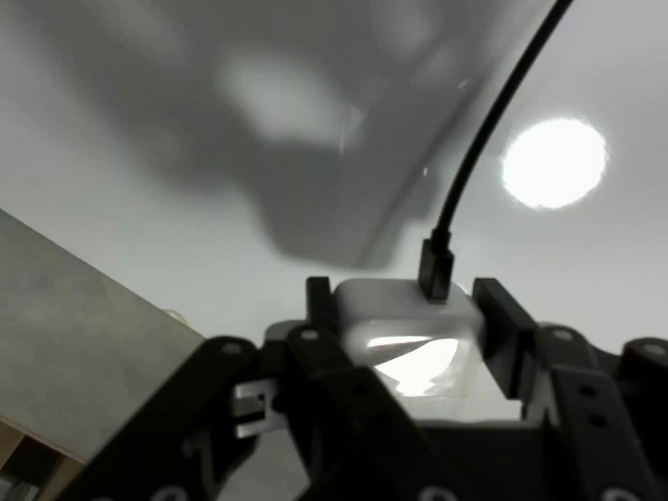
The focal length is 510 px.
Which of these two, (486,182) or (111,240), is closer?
(486,182)

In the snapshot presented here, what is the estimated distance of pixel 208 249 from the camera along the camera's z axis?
0.214 meters

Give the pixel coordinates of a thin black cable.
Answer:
(481, 136)

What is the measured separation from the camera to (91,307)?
0.789 ft

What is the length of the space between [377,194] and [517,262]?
0.213 feet

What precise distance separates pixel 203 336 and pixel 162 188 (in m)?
0.083

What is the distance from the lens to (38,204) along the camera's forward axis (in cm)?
20.5

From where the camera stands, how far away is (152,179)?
0.641 ft

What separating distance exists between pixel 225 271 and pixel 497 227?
0.373ft

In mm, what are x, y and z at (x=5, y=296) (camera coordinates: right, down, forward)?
(-158, 22, 240)

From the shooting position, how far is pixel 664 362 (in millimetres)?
115

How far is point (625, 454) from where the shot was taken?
8.0cm

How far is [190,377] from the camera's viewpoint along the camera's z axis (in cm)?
10.5

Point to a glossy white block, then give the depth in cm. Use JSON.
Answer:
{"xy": [407, 316], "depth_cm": 14.4}

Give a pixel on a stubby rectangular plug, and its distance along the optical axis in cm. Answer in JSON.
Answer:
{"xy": [437, 269], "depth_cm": 15.0}

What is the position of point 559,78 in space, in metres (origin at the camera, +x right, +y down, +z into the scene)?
(0.071, -0.055, 0.165)

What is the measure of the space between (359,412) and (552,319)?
0.163 m

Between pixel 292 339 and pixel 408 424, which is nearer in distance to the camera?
pixel 408 424

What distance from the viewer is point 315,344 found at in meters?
0.121

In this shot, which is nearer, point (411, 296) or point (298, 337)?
point (298, 337)
